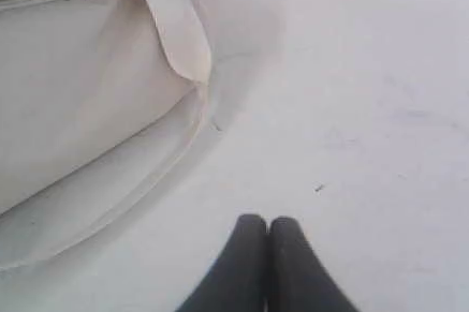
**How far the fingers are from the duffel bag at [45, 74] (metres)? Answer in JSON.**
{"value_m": 0.269}

